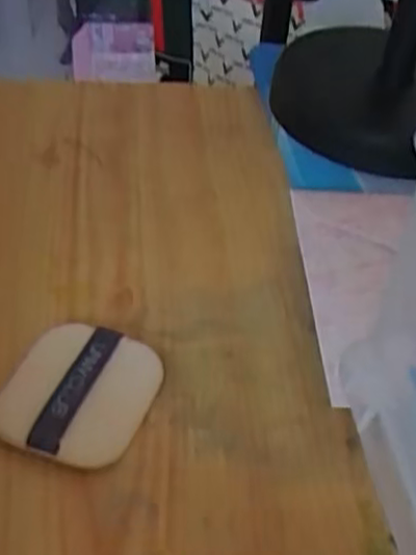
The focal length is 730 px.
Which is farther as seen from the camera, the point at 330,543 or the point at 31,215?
the point at 31,215

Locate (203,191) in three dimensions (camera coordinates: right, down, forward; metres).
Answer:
(-0.002, -0.037, 0.323)

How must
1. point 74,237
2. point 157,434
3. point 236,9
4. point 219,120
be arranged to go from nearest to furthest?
1. point 157,434
2. point 74,237
3. point 219,120
4. point 236,9

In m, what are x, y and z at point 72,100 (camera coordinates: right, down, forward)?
(-0.065, -0.084, 0.357)

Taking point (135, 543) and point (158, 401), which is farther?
point (158, 401)

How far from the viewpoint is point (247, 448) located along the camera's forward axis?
219 millimetres

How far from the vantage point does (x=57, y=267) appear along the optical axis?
279 millimetres

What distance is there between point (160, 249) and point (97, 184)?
0.051 meters

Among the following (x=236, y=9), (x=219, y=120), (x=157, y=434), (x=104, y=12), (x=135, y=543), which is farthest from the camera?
(x=104, y=12)

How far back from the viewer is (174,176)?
0.322m

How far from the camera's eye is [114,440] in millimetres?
215

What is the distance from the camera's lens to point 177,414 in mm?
228

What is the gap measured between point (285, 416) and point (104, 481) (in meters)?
0.060

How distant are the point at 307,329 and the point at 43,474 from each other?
105mm

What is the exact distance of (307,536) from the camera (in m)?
0.201

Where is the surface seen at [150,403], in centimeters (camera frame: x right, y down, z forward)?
(-1.8, 4.0, 22.9)

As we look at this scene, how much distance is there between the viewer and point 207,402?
233 millimetres

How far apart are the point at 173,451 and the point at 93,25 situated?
4.446 ft

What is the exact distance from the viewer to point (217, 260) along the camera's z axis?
29.1 centimetres

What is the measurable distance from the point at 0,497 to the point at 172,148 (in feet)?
0.614

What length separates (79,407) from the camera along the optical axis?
0.709 ft

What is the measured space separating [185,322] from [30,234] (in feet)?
0.253

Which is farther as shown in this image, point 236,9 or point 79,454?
point 236,9
